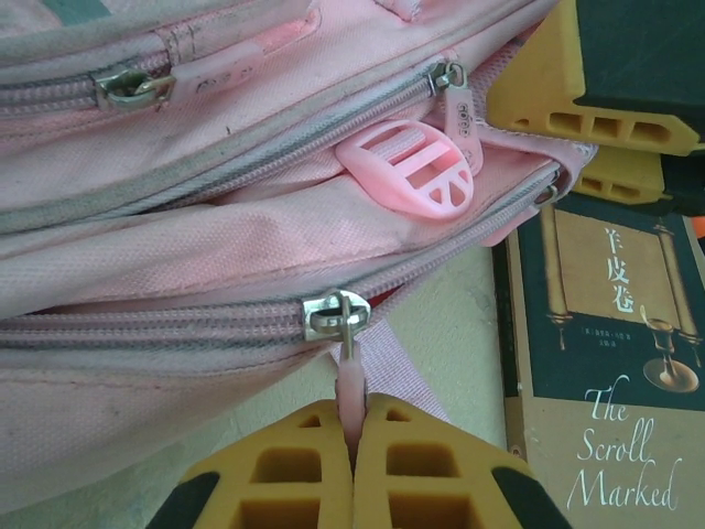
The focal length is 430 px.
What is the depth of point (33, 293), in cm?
7.9
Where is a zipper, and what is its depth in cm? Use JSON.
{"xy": [268, 322], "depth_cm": 9.4}
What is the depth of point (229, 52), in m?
0.103
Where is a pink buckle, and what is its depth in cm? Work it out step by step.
Location: (412, 170)
Endpoints: (374, 126), (453, 216)
Size in the image = √((453 − 374)² + (216 − 126)²) = 120 px
True size ≈ 3.3 cm
Distance = focal length × true size ÷ size in the image = 430 × 3.3 ÷ 120 = 11.8 cm
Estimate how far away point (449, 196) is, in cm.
12.3
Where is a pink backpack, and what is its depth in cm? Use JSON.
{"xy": [218, 162], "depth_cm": 9.9}
